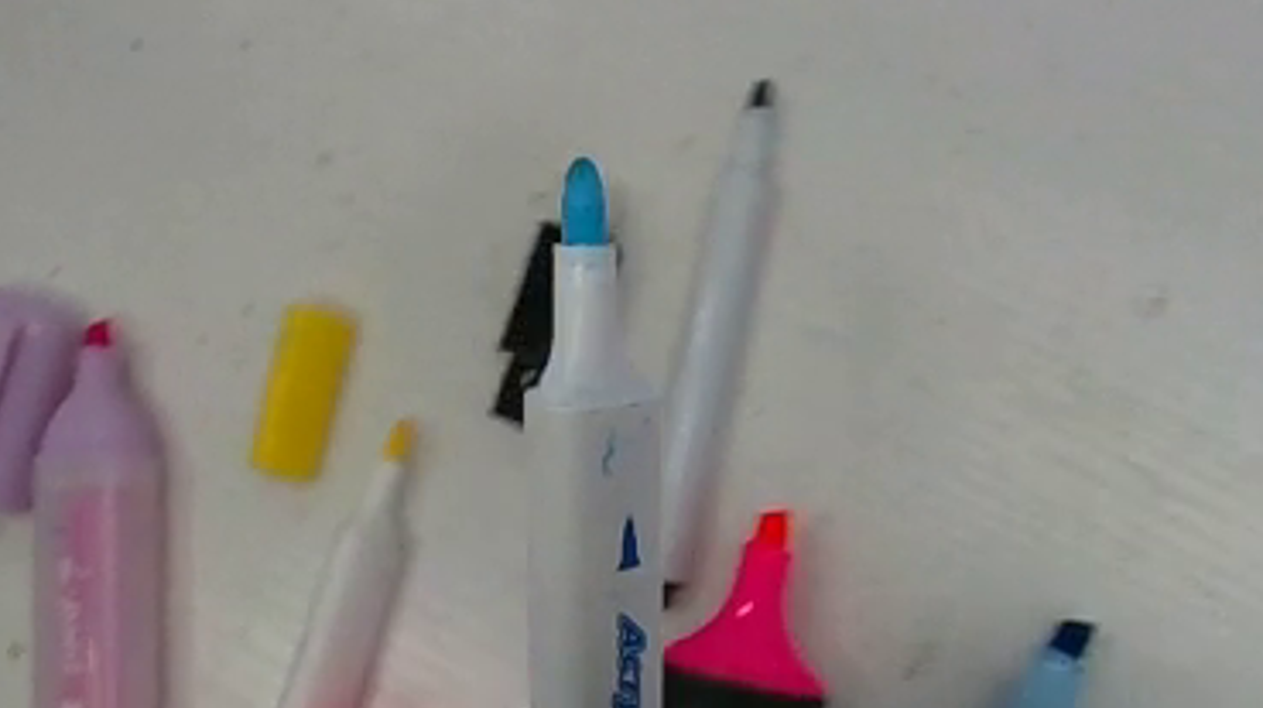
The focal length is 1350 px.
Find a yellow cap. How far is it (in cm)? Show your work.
Pixel: (299, 391)
Endpoints: (280, 476), (326, 304)
Apparent size = sqrt((326 - 280)^2 + (476 - 304)^2) = 178 px
True size: about 3.1 cm
Distance = focal length * true size / apparent size = 1350 * 3.1 / 178 = 23.5 cm
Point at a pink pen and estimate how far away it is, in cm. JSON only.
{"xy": [744, 668], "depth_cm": 20.3}
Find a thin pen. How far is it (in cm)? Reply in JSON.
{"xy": [343, 603], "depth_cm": 23.1}
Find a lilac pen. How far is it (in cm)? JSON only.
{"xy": [97, 654], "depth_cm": 23.9}
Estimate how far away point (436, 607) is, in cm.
23.4
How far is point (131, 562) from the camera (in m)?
0.24
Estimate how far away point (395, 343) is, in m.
0.24
